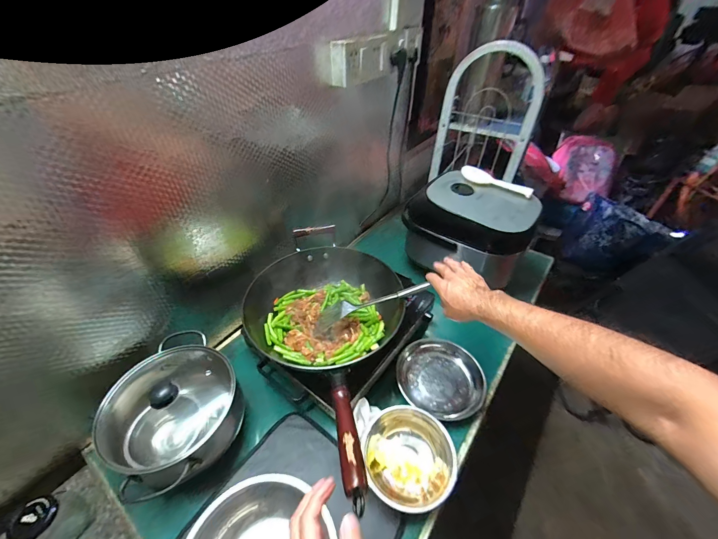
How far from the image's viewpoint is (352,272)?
2.657 ft

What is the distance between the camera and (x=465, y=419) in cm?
64.9

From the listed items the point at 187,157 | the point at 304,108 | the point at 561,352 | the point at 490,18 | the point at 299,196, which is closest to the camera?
the point at 561,352

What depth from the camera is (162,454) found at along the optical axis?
0.581 meters

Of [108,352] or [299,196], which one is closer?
[108,352]

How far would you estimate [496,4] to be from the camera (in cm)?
93.9

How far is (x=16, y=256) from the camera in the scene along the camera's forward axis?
413mm

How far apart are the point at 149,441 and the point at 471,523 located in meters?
1.245

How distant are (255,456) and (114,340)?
336 millimetres

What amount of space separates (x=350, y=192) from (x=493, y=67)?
2.060 ft

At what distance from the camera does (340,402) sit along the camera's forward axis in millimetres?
474

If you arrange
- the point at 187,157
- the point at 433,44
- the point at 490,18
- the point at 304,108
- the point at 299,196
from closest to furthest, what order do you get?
the point at 187,157 < the point at 304,108 < the point at 299,196 < the point at 490,18 < the point at 433,44

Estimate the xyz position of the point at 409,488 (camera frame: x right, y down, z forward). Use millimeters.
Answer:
(88, 383, 543)

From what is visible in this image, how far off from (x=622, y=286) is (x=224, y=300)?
1.795 m

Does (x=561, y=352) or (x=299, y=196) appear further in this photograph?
(x=299, y=196)

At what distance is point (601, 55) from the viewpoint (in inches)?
45.05

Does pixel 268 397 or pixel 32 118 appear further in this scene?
pixel 268 397

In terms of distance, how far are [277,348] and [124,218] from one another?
36.0cm

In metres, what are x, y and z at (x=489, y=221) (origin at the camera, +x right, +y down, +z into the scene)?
(0.326, -0.120, 0.777)

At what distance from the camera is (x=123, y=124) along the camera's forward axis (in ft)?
1.476

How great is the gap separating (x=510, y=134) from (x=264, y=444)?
1.149 meters

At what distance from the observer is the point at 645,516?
1.152 m

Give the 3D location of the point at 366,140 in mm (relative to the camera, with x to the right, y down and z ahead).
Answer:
(24, -413, 1000)
